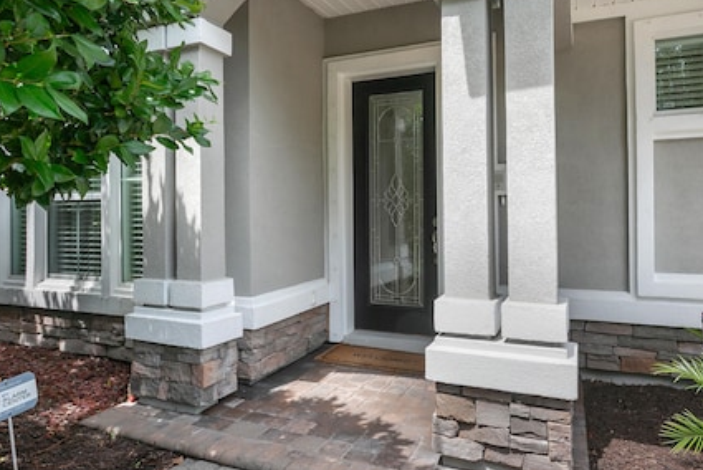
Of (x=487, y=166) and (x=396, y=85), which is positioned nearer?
(x=487, y=166)

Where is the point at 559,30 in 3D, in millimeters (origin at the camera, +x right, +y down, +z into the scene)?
(1493, -1467, 3427)

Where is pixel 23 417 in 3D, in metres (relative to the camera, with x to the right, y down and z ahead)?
(-2.13, 1.18, 3.26)

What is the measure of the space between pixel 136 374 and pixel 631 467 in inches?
122

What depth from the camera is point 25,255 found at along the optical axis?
4797 mm

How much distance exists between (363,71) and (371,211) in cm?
134

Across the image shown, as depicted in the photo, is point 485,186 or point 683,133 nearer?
point 485,186

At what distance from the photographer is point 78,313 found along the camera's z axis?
4.42 m

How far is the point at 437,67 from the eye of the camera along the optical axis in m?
4.37

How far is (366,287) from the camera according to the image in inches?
189

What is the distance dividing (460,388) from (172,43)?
286 centimetres

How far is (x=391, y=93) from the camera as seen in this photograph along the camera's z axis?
4.64 metres

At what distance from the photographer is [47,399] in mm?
3544

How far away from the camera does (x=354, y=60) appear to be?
181 inches

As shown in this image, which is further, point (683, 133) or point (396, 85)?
point (396, 85)

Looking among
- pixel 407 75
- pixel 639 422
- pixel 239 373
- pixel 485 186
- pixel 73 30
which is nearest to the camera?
pixel 73 30

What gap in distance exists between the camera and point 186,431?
304cm

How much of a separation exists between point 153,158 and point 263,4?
1.56 metres

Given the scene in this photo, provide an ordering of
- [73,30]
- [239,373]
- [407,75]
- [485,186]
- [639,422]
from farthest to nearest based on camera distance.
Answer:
[407,75] → [239,373] → [639,422] → [485,186] → [73,30]

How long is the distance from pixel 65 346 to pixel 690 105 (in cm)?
556

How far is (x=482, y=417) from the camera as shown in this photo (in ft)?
8.30

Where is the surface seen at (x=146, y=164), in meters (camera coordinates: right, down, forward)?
(-1.51, -0.52, 3.58)

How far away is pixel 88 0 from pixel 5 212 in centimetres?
466
